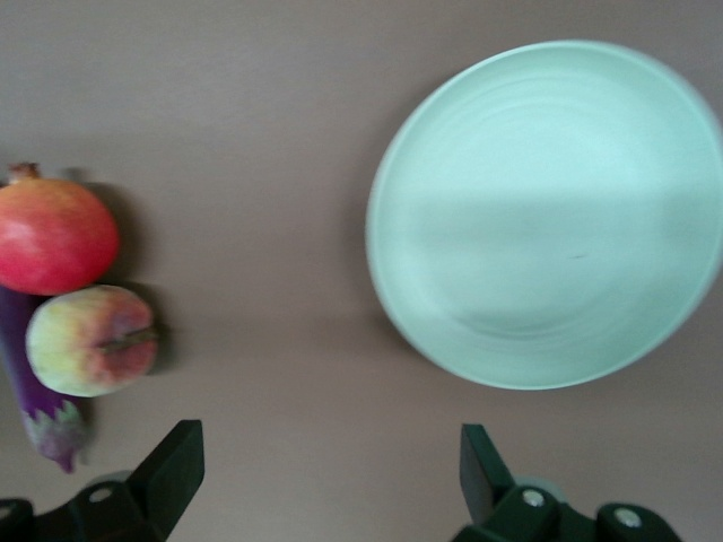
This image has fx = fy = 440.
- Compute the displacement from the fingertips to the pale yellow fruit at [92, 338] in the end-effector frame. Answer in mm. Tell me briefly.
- Looks like 168 millimeters left, 2 millimeters up and 125 millimeters forward.
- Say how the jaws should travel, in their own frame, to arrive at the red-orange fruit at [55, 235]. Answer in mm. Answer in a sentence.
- The TCP reaches the red-orange fruit at [55, 235] after a tool-frame translation of 175 millimeters left, 70 millimeters up and 109 millimeters forward.
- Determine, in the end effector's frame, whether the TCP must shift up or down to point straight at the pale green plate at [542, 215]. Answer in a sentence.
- In the end effector's frame, the vertical direction toward the pale green plate at [542, 215] is up.
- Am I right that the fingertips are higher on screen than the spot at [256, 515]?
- Yes.
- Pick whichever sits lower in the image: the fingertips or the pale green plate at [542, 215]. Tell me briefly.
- In the image, the fingertips appear lower than the pale green plate at [542, 215].
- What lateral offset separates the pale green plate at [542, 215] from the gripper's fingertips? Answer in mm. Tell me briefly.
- Approximately 135 millimeters right.
